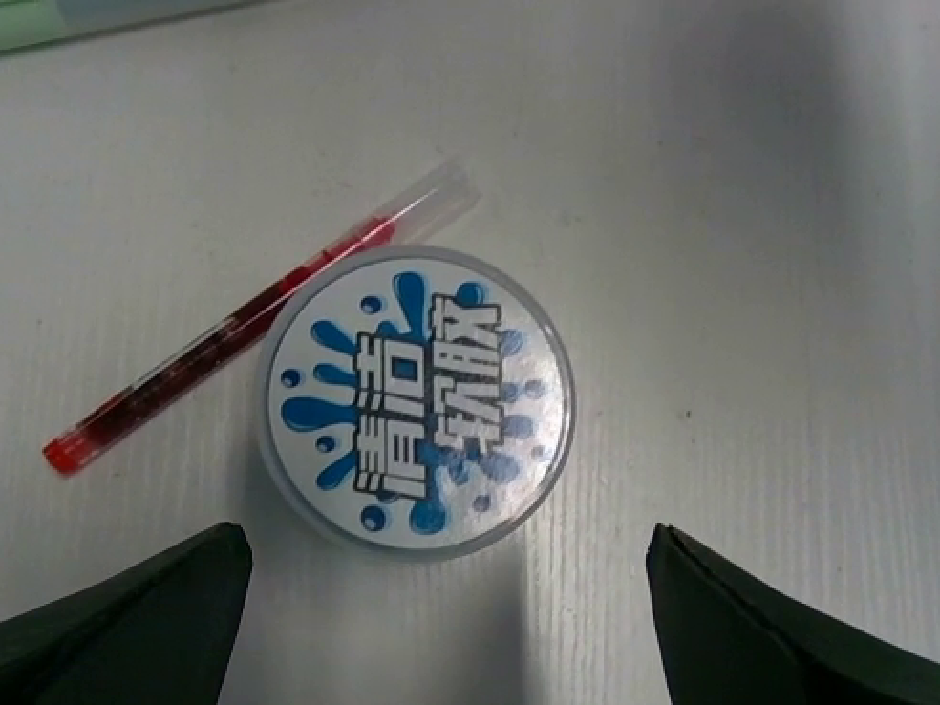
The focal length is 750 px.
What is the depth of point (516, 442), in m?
0.15
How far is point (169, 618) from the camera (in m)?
0.11
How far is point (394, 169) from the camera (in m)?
0.22
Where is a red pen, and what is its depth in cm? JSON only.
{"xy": [442, 197], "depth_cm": 22.4}
